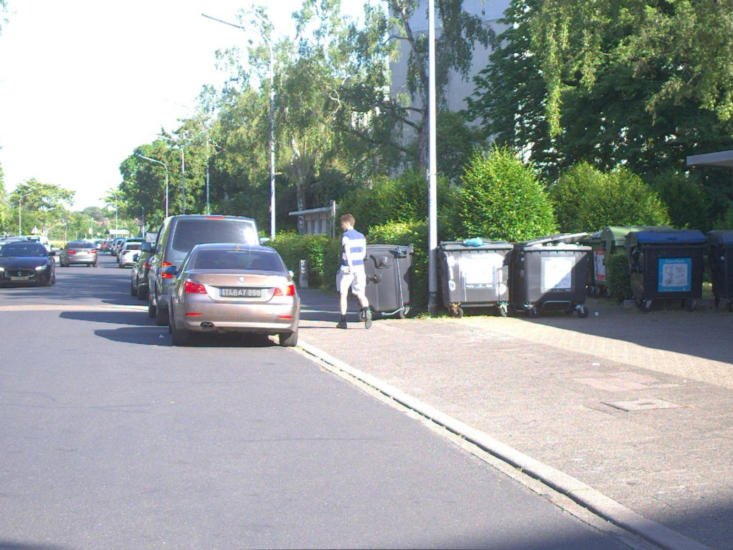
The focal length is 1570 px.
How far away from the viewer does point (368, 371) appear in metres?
18.7

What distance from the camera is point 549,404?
1466 cm

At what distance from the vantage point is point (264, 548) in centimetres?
787

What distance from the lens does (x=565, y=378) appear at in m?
16.8

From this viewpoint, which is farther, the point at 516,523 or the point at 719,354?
the point at 719,354

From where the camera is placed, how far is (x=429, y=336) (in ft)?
78.1

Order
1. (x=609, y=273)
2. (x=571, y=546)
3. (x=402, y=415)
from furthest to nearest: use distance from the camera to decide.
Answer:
(x=609, y=273) → (x=402, y=415) → (x=571, y=546)

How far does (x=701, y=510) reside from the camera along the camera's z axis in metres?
9.26

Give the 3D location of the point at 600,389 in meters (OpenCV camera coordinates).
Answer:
(2.33, 1.14, 15.64)

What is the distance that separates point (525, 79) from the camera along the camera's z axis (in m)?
72.7

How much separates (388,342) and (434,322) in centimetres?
370

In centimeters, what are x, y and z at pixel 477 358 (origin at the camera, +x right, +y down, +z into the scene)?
(139, 104, 1969)

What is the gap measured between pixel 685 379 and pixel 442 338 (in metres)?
7.31

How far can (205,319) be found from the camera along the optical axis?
71.1ft

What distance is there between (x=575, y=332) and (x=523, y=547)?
50.6 ft

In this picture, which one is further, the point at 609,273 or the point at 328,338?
the point at 609,273

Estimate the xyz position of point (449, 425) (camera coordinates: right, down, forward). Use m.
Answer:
(0.71, 1.27, 13.37)

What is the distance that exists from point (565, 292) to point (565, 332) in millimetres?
3301

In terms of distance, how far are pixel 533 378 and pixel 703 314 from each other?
12000mm

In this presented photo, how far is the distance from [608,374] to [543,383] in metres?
1.15

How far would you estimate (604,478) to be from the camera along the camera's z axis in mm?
10456

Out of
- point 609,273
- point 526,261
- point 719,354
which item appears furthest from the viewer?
point 609,273
